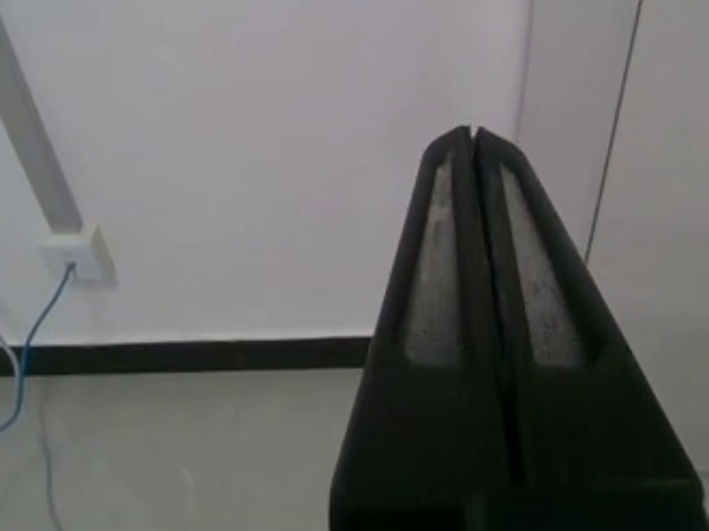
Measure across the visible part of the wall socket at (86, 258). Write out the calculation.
Physical span ≈ 7.4 cm
Opposite edges: (50, 268), (108, 253)
Apparent span = √((108 − 50)² + (268 − 253)²) = 60 px
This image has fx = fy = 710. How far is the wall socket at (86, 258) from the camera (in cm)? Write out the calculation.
Distance = focal length × physical span / apparent span = 710 × 7.4 / 60 = 87.6 cm
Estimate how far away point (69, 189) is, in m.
0.819
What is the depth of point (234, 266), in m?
0.917
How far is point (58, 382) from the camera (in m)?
1.032
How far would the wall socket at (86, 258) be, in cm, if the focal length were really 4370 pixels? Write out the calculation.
Distance = focal length × physical span / apparent span = 4370 × 7.4 / 60 = 539.0 cm
